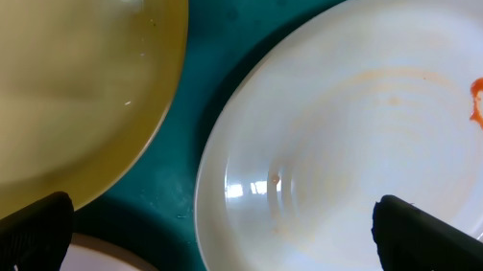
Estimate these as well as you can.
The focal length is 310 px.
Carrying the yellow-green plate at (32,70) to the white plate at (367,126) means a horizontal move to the right in the frame.
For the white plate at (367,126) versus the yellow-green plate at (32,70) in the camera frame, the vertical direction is down.
